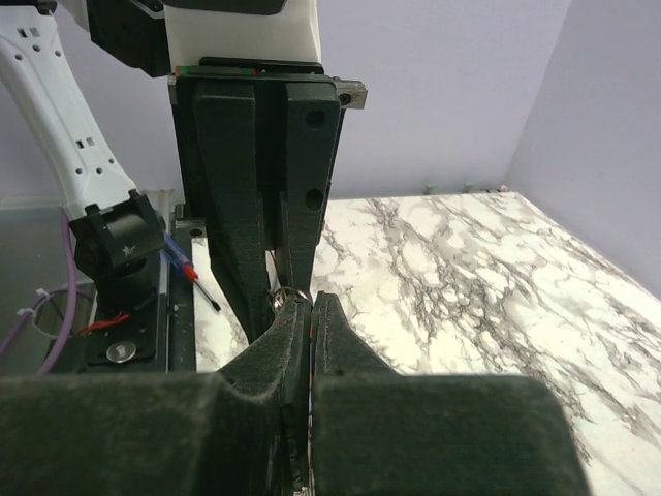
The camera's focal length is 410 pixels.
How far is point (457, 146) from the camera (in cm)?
87.2
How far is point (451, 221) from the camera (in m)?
0.77
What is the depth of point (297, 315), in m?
0.12
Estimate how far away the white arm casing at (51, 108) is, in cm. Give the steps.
Physical size ≈ 5.6 cm
Edges: (26, 121), (82, 94)
Size in the image = √((82 − 26)² + (121 − 94)²) = 62 px
Depth = focal length × physical size / size in the image = 410 × 5.6 / 62 = 37.0 cm
